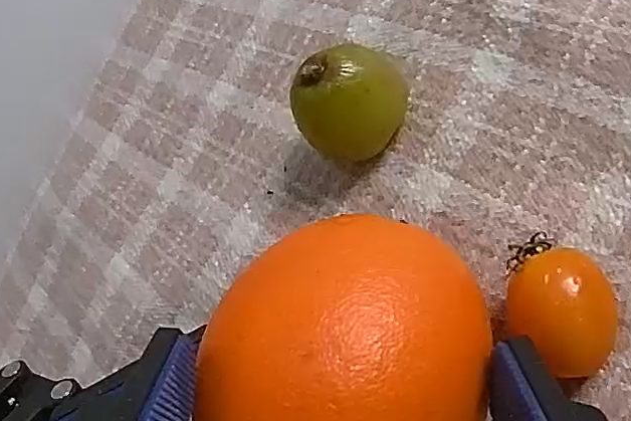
In a depth map from this camera where larger values mean farther, would the large orange at (343,378) have a smaller value than the green fruit at (350,101)?
Answer: yes
If the photo is revealed on screen with a downward wipe, which of the large orange at (343,378) or the green fruit at (350,101) shows up first?
Answer: the green fruit
